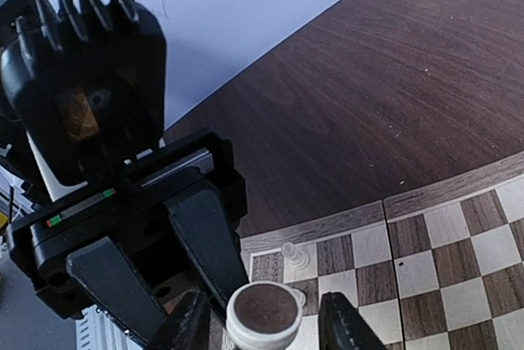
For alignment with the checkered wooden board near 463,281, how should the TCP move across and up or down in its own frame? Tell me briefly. Move 13.3 centimeters right and 8.2 centimeters down.
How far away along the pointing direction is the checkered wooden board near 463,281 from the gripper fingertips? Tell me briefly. About 6.6 centimeters along the axis.
